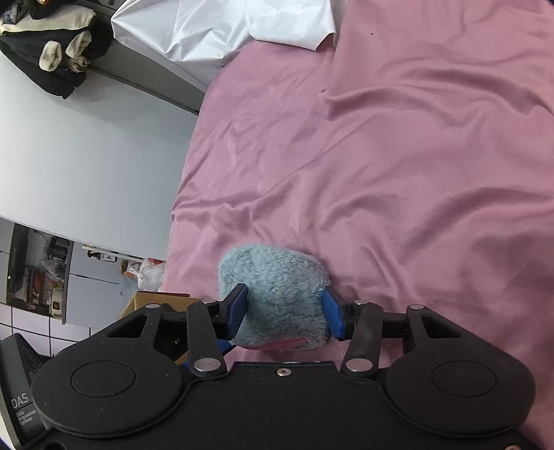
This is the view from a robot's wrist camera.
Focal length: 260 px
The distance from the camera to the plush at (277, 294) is 13.4 centimetres.
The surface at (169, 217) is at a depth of 128.8 centimetres.
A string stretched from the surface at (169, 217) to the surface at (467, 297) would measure 138.4 centimetres.
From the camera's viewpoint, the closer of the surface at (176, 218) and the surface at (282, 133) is the surface at (282, 133).
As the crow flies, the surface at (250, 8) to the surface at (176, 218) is 42.0 centimetres.
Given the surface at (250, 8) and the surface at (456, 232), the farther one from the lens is the surface at (250, 8).
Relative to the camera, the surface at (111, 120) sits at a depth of 103.9 centimetres.
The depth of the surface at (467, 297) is 9.8 centimetres.
